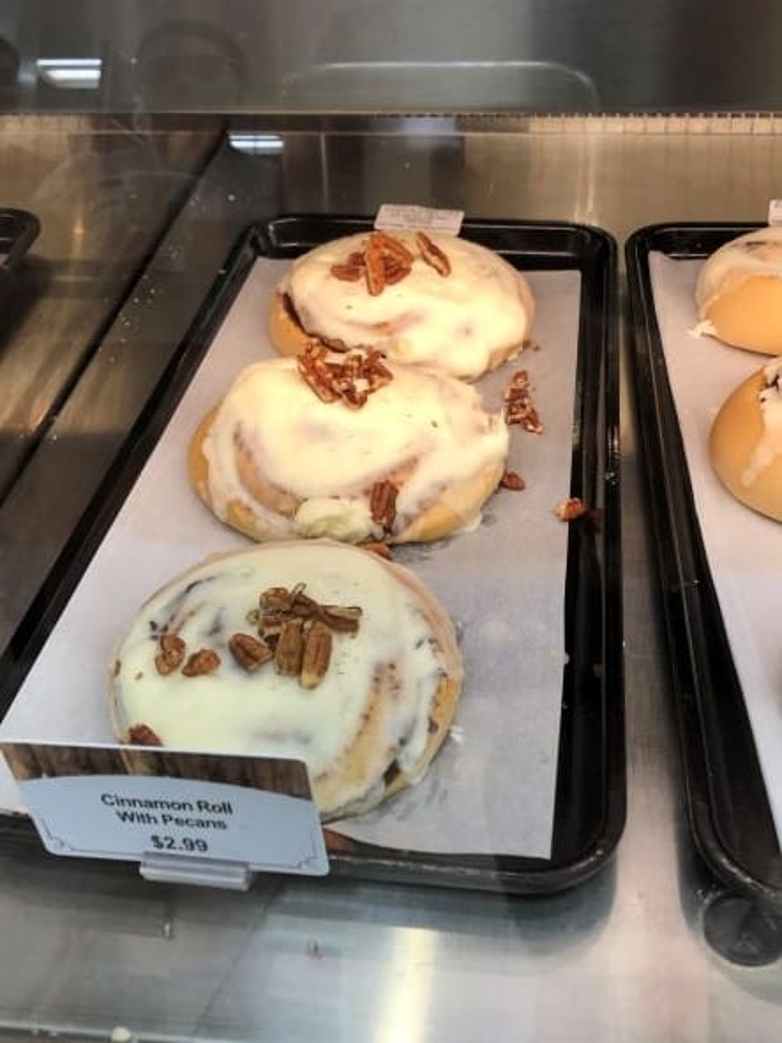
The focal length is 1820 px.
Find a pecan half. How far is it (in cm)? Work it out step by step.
Pixel: (316, 655)
Edge pixels: (309, 687), (322, 623)
Size in pixels = sqrt((322 - 309)^2 + (687 - 623)^2) = 65 px
Real size ≈ 2.4 cm
Distance from the camera = focal length * real size / size in pixels = 1820 * 2.4 / 65 = 67.2 cm
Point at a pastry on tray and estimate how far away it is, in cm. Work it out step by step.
Pixel: (295, 667)
Edge pixels: (122, 646), (458, 685)
Size in pixels = sqrt((458 - 122)^2 + (685 - 646)^2) = 338 px
Real size ≈ 12.9 cm
Distance from the camera = focal length * real size / size in pixels = 1820 * 12.9 / 338 = 69.5 cm
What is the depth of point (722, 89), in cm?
86.3
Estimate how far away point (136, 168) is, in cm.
100.9
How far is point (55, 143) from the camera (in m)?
0.97
